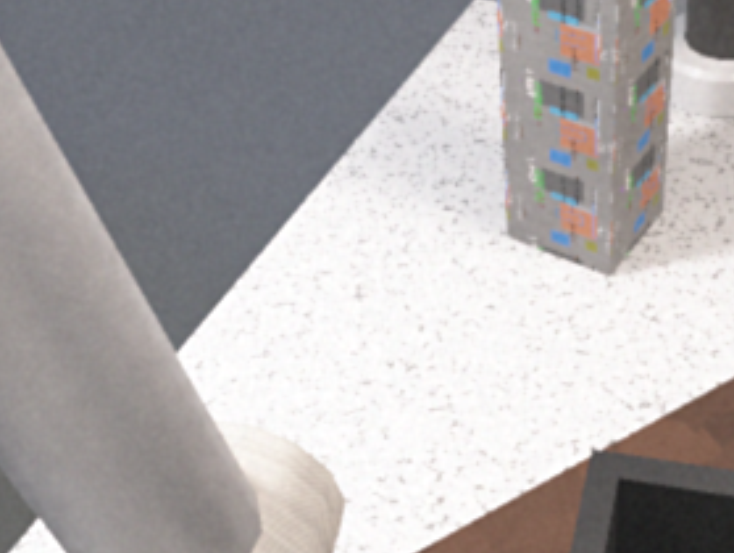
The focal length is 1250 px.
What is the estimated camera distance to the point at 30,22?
2.789 metres

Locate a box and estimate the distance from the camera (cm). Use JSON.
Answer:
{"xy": [585, 75], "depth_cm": 62.6}

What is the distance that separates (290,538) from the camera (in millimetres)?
439

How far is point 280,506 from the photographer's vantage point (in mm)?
441

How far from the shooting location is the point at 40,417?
0.357 metres

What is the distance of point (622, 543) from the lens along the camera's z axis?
1.766 feet
